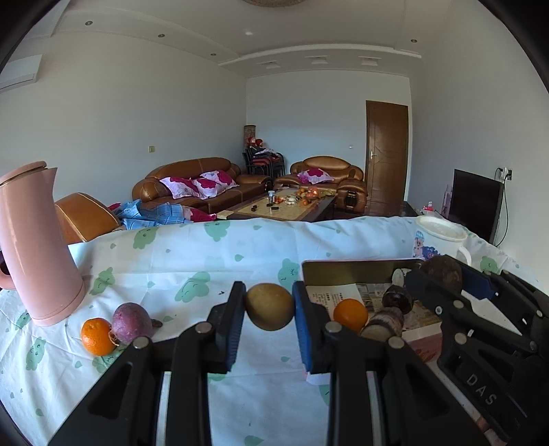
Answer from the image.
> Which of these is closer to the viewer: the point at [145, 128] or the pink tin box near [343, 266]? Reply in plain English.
Going with the pink tin box near [343, 266].
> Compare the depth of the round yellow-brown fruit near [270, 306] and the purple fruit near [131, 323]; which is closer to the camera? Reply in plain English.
The round yellow-brown fruit is closest.
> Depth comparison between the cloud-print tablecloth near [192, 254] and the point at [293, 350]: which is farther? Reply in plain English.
That's the cloud-print tablecloth near [192, 254].
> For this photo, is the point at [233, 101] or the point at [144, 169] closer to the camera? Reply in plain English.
That would be the point at [144, 169].
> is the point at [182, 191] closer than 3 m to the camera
yep
